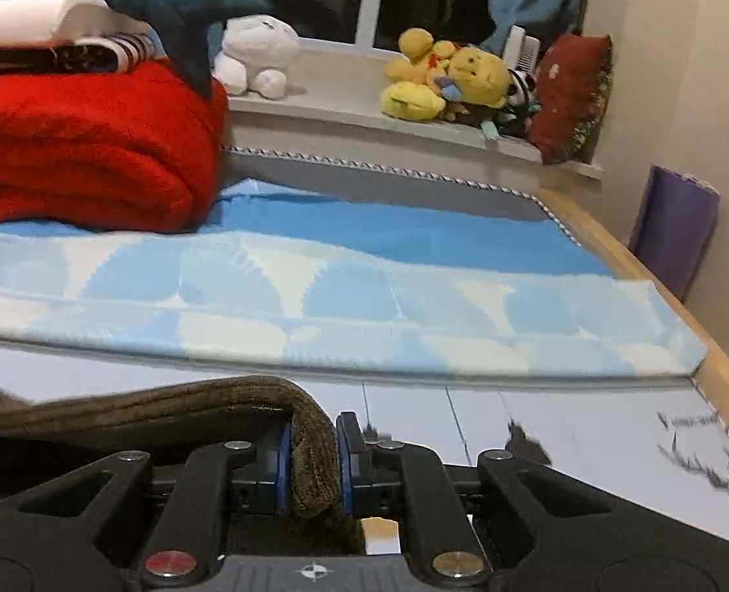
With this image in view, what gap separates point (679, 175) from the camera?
0.99 m

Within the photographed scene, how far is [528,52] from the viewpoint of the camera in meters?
1.43

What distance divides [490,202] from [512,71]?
1.323 ft

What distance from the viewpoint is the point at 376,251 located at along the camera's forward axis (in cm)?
78.2

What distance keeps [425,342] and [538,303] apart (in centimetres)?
25.4

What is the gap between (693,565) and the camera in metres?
0.05

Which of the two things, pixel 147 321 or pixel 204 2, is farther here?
pixel 204 2

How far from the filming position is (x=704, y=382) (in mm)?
601

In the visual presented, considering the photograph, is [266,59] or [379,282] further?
[266,59]

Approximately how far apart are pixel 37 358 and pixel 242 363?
0.24m

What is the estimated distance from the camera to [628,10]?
0.98 meters

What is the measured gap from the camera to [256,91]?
3.742 feet

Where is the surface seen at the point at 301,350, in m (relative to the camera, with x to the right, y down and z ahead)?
(-0.070, 0.060, 0.544)

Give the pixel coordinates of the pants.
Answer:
[164,402]

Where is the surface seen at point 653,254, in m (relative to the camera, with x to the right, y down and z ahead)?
(0.704, -0.102, 1.040)

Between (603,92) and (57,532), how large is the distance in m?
1.34

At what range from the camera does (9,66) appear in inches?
24.20

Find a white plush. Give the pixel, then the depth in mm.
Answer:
[255, 54], 1093 mm

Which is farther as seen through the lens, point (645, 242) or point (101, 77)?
point (645, 242)
